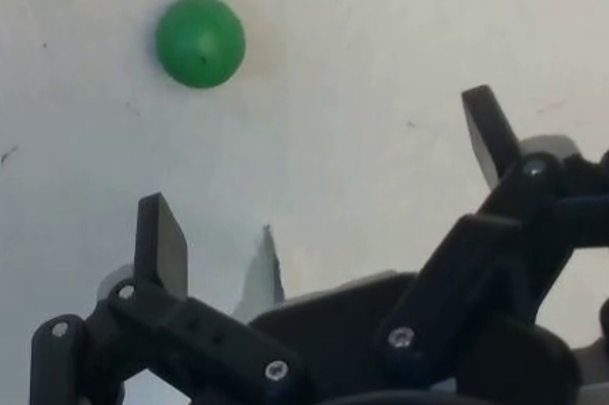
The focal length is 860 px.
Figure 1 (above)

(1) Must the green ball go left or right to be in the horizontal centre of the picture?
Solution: Right.
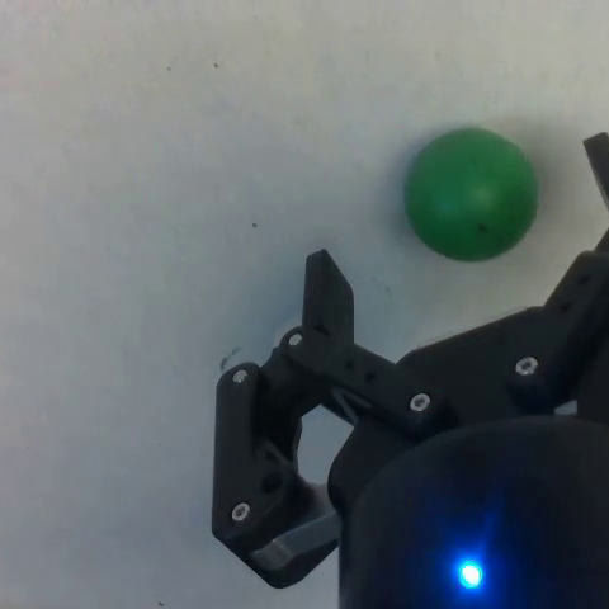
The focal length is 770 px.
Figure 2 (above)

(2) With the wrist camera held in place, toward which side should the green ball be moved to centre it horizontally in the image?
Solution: Left.
